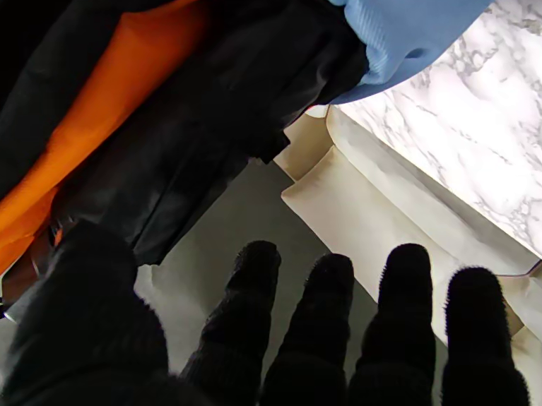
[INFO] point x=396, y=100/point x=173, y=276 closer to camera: point x=396, y=100
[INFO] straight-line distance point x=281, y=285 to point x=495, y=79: 51.3 centimeters
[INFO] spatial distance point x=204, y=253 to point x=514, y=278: 51.4 centimeters
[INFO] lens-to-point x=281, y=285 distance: 67.8 centimeters
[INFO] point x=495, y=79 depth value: 23.0 centimeters
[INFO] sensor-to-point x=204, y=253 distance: 71.5 centimeters
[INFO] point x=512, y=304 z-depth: 57.1 centimeters
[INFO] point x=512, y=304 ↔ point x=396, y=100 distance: 41.1 centimeters
